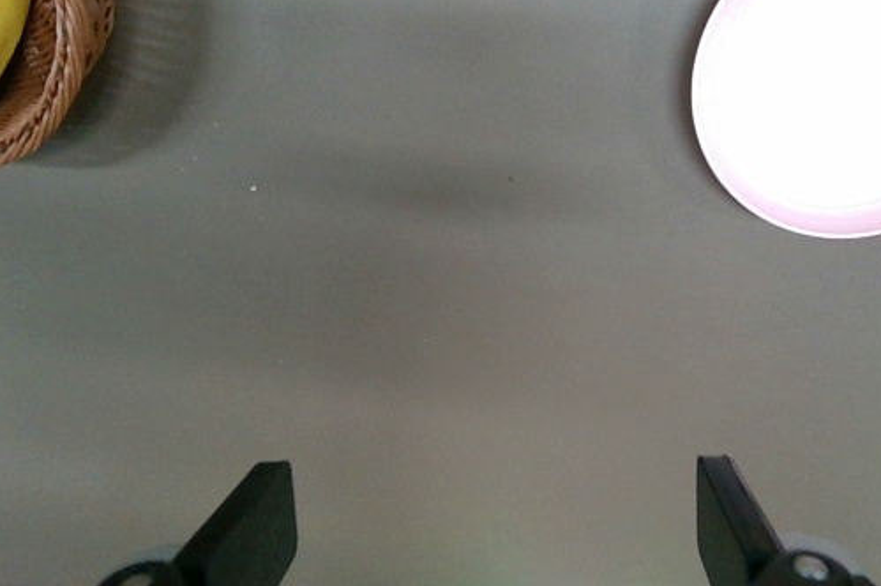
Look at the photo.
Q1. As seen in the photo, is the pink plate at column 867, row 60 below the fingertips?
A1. no

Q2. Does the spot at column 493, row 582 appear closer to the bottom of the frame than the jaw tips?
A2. yes

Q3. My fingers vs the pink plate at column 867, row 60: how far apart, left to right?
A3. 21.3 cm right

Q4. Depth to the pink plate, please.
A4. roughly 41.4 cm

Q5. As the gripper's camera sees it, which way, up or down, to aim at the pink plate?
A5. up

